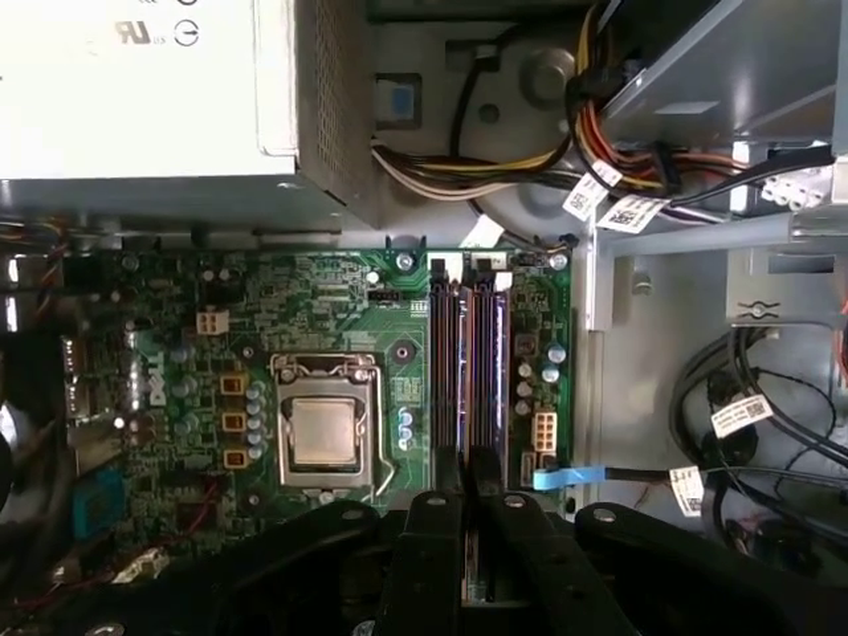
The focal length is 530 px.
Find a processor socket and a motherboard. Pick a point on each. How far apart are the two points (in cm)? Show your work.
Processor socket: at (327, 391), depth ≈ 25.2 cm
Motherboard: at (248, 390), depth ≈ 24.9 cm
Offset across the image ≈ 3.8 cm
Depth offset = 25.2 - 24.9 = 0.3 cm
Straight-line distance = √(offset across the image² + depth offset²) = √(3.8² + 0.3²) = 3.8 cm
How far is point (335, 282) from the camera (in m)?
0.251
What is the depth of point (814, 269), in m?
0.204
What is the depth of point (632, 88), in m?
0.174
